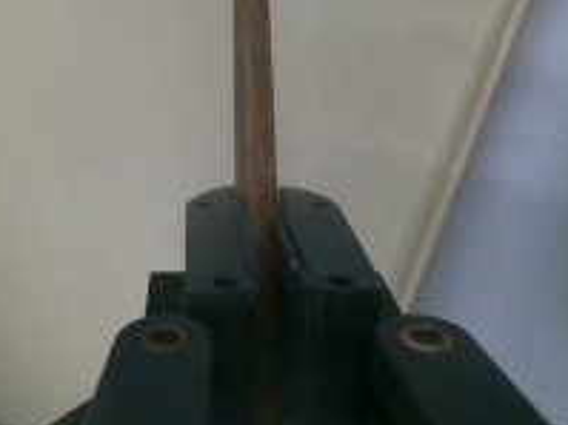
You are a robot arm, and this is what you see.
Q: Give the depth of point (x=266, y=366) relative to the camera.
A: approximately 92 mm
Q: I want to know how far point (x=498, y=203) is from the camera.
A: approximately 173 mm
Q: Estimate the distance between the camera and point (x=500, y=377).
A: approximately 67 mm
